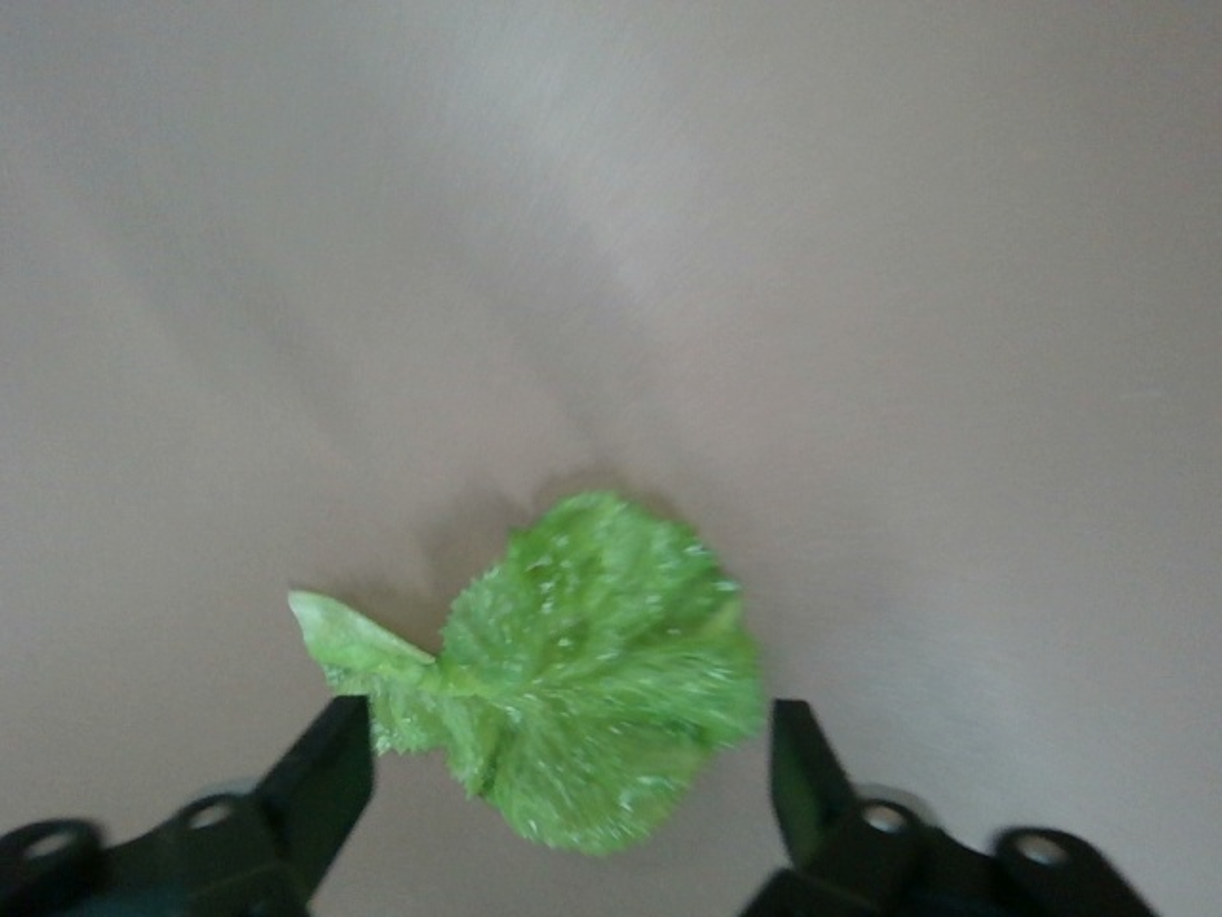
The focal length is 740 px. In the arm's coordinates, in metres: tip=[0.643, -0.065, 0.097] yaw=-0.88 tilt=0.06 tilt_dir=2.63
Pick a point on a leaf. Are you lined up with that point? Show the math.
Leaf: at (583, 658)
Where the gripper would land: (602, 616)
Gap right in the image ≈ -0.007 m
Gap up in the image ≈ -0.015 m
Image right, in the arm's axes = (cos(yaw), sin(yaw)) = (cos(-0.88), sin(-0.88)) = (0.637, -0.771)
Image up, in the arm's axes = (-sin(yaw), cos(yaw)) = (0.771, 0.637)
Move = gap right × image right + gap up × image up = -0.007 × (0.637, -0.771) + (-0.015) × (0.771, 0.637) = (-0.016, -0.004) m
New position = tip + move = (0.643, -0.065) + (-0.016, -0.004) = (0.627, -0.069) m
Distance to move = √((-0.016)² + (-0.004)²) = 0.016 m
Lined up (within 0.02 m)? 0.016 < 0.02, so yes
